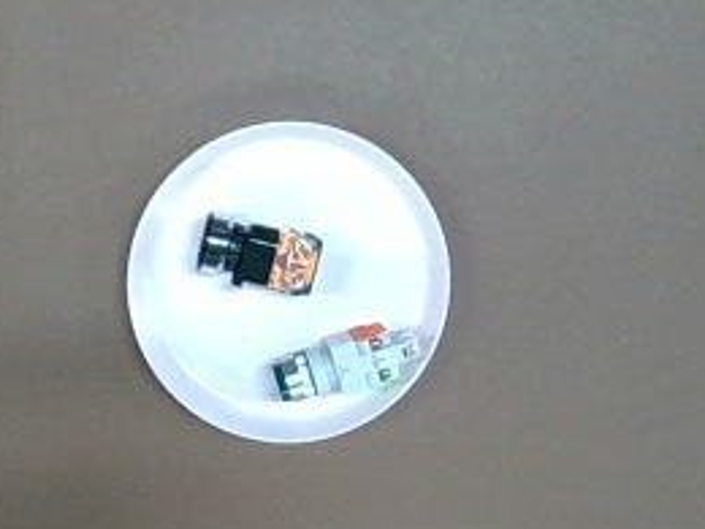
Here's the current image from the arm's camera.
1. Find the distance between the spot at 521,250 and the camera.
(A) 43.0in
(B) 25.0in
(B) 25.0in
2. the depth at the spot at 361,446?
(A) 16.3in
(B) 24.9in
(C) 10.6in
(B) 24.9in
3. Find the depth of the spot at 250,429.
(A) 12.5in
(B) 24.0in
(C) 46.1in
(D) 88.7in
(B) 24.0in
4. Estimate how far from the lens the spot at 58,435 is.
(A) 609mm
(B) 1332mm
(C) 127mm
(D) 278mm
(A) 609mm
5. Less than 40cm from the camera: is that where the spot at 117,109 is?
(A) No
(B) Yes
(A) No
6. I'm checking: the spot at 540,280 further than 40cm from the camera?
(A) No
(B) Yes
(B) Yes
